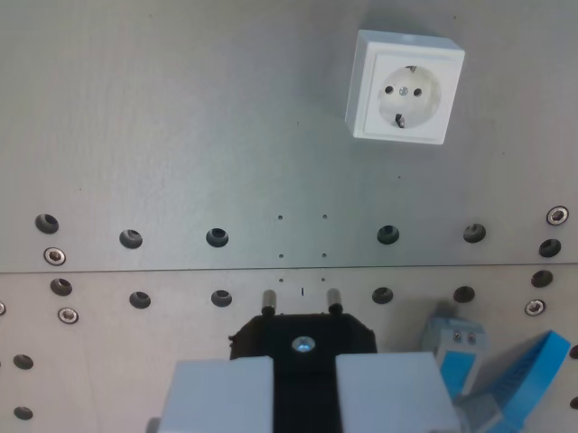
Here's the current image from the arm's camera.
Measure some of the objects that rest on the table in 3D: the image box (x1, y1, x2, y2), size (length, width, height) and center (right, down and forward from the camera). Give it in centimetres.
white power socket: [346, 30, 464, 144], [6.2, 6.2, 5.3], [7.3, -8.9, 36.6] cm

